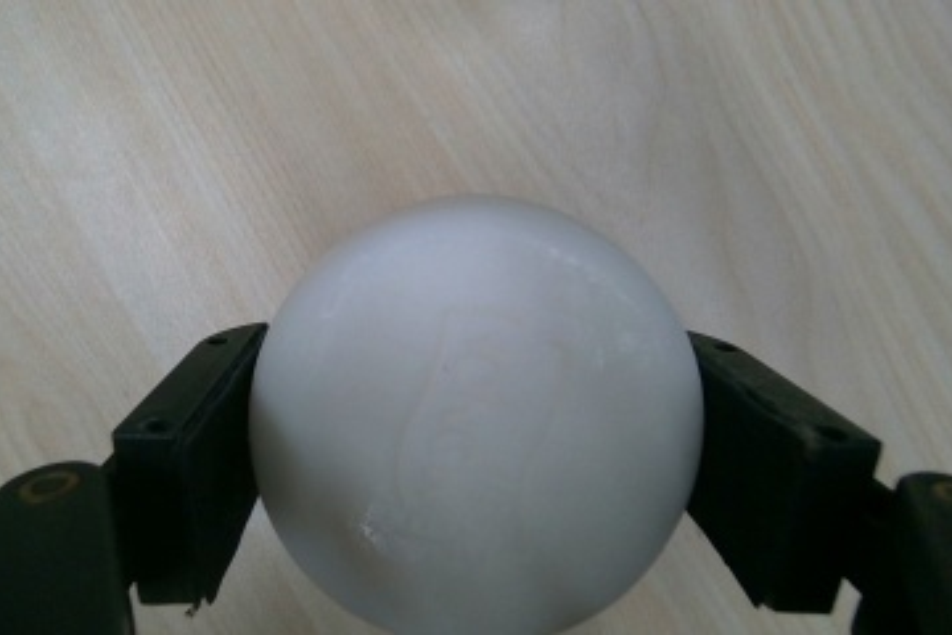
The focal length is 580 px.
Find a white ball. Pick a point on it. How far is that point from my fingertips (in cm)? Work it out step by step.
Where the fingertips would meet: pixel (449, 350), depth: about 11.2 cm
White ball: pixel (477, 422), depth: about 7.1 cm
Ahead = object depth - fingertip depth = 7.1 - 11.2 = -4.1 cm
Right of the fingertips: about 0.0 cm
Down from the fingertips: about 0.6 cm
Straight-line distance = sqrt(ahead^2 + right^2 + down^2) = sqrt((-4.1)^2 + 0.0^2 + 0.6^2) = 4.1 cm
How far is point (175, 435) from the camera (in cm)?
6.5
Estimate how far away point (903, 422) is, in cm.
15.2
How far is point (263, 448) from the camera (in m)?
0.08
